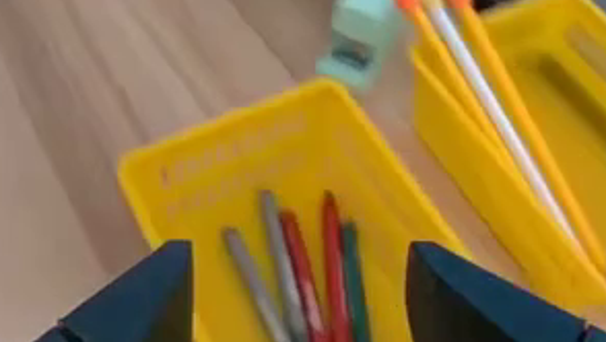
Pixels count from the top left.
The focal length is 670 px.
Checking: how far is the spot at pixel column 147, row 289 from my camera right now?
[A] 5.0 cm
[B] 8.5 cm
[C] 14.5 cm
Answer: [B]
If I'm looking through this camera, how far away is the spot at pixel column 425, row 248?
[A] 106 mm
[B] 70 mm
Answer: [A]
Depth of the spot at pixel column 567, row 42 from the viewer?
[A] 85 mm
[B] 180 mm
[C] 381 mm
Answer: [C]
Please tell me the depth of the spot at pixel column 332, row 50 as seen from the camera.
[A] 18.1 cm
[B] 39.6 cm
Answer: [B]
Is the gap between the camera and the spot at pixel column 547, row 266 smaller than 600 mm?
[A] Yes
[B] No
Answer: [A]
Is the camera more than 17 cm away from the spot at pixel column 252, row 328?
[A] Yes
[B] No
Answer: [A]
